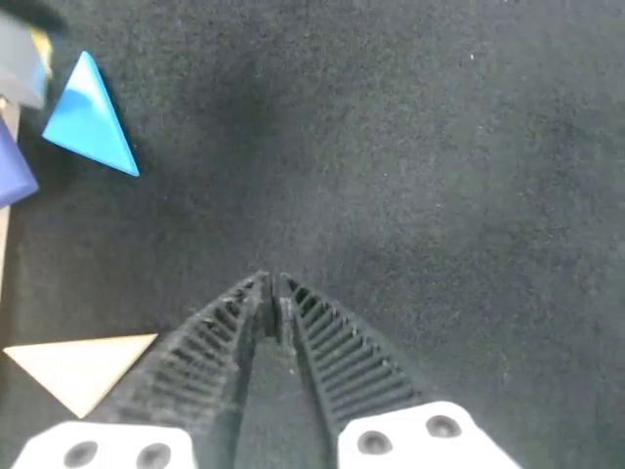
How far is the tan triangle at 77,367 from where the picture was taken (centimeters)? A rough figure will do.
Answer:
15 centimetres
How far is the surface at 179,421 from where the picture was taken (centimeters)? A rough figure will do.
Answer:
8 centimetres
How far is the surface at 376,259 from where the picture was taken (centimeters)? A rough figure will do.
Answer:
16 centimetres
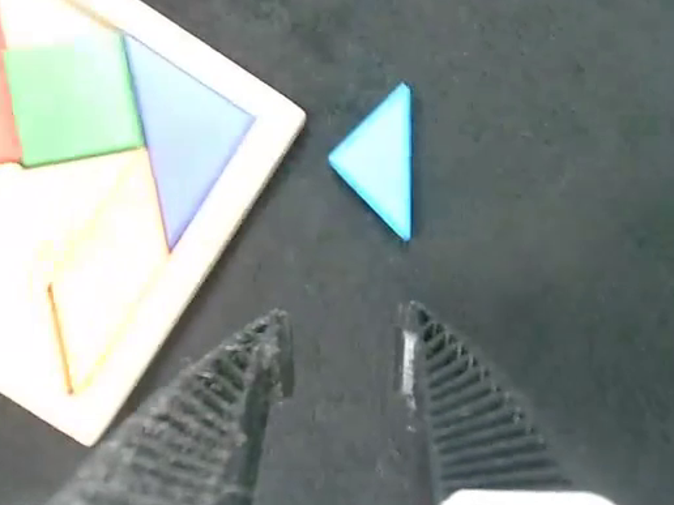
How far is the surface at 107,486 from where the picture was taken (centimeters)? A rough figure will do.
Answer:
8 centimetres
How far is the surface at 510,338 from where the picture was taken (centimeters)? A rough figure will do.
Answer:
20 centimetres
How far is the surface at 281,201 from where the picture was taken (centimeters)? A rough figure will do.
Answer:
19 centimetres
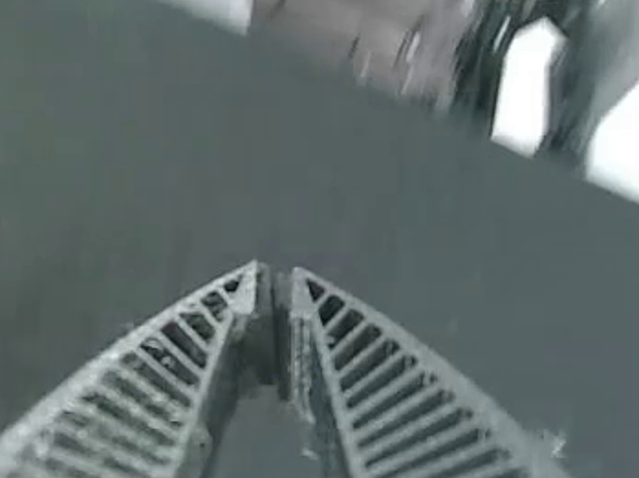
How far is the surface at 295,79 from where the picture was taken (centimeters)? A rough figure will do.
Answer:
49 centimetres
How far is the surface at 114,85 from where the picture was taken (centimeters)? A rough figure will do.
Answer:
45 centimetres
How far is the surface at 444,189 from where the picture was taken (centimeters)? A rough figure will do.
Answer:
48 centimetres
